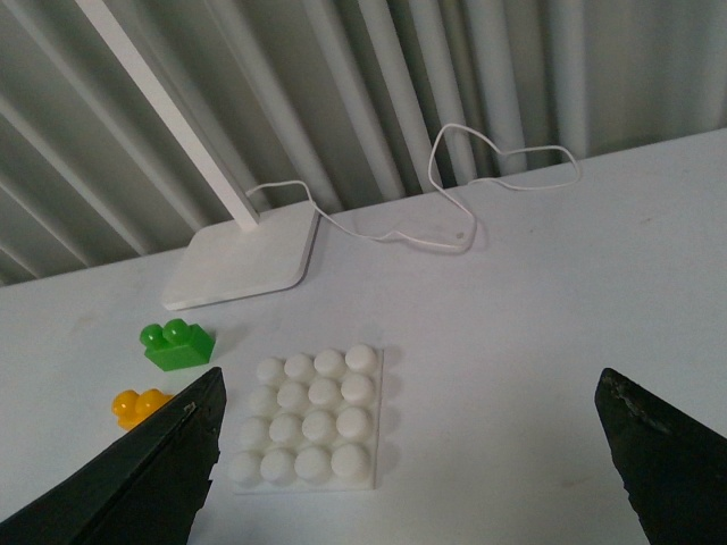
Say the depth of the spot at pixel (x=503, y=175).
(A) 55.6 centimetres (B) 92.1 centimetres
A
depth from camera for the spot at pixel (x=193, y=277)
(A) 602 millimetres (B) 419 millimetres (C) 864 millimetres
A
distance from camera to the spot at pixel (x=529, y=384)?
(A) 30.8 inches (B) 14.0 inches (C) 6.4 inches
B
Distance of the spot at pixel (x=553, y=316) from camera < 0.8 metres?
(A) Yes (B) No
A
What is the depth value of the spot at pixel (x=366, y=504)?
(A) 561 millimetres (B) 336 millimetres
B
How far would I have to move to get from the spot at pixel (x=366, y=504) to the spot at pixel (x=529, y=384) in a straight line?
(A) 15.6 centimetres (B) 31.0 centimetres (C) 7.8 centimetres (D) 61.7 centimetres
A
